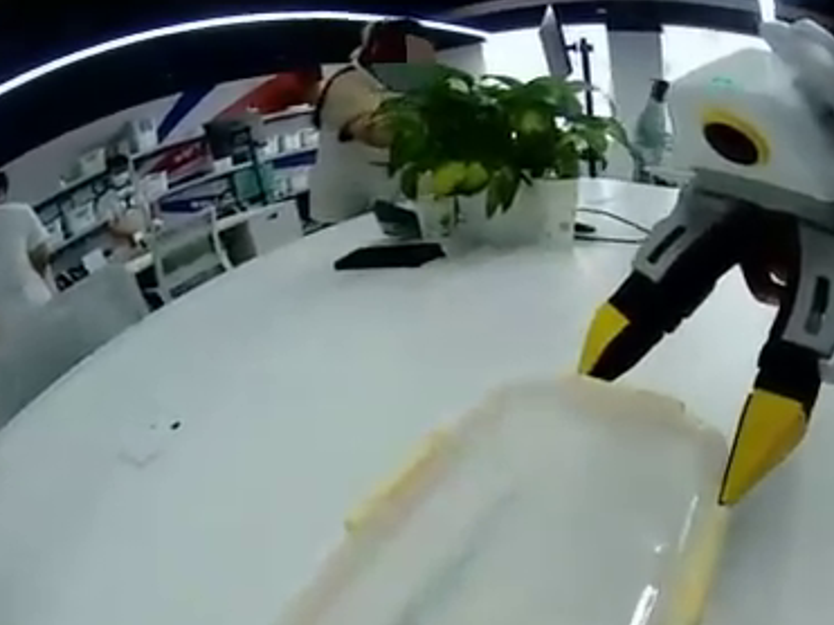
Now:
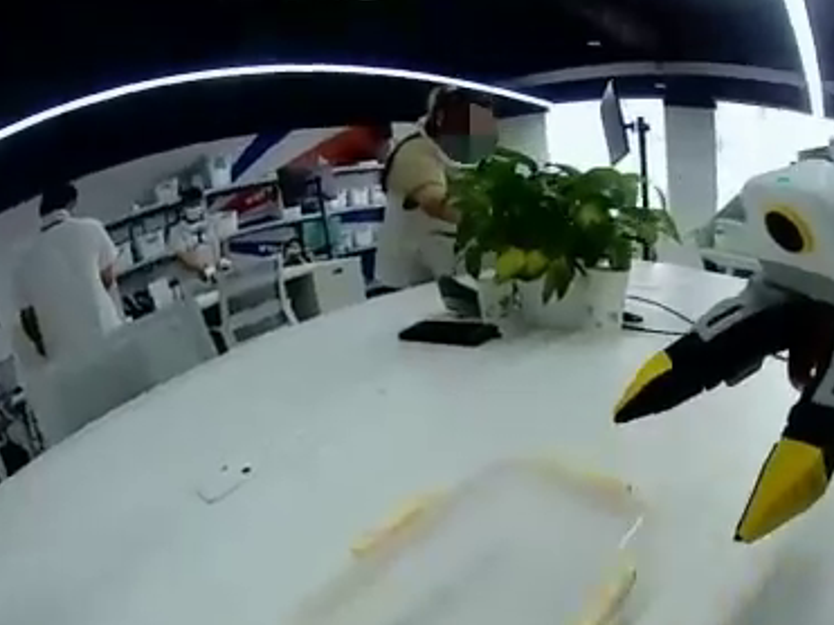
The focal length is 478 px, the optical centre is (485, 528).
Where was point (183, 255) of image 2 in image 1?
[112, 223]
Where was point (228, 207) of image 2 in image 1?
[156, 169]
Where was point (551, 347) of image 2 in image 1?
[500, 261]
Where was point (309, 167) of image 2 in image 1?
[237, 118]
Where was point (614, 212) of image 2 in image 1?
[560, 120]
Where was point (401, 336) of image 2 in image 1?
[338, 265]
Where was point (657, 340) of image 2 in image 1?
[613, 249]
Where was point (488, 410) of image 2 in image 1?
[436, 328]
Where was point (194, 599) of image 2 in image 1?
[133, 576]
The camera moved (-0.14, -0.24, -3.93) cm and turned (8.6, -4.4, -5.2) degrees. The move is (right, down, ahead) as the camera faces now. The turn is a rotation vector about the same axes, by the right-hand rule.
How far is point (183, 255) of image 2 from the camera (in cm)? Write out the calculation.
Match in image 1: (112, 223)
Lens distortion: too large to triangulate
Estimated depth ≈ 328.0 cm
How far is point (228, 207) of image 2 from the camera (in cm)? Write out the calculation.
Match in image 1: (156, 169)
Lens distortion: too large to triangulate
Estimated depth ≈ 398.6 cm
